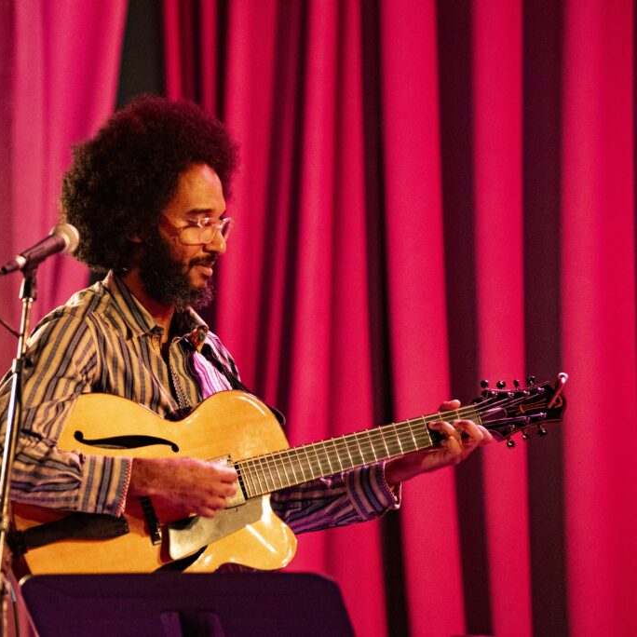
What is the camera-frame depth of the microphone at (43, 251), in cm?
632.0
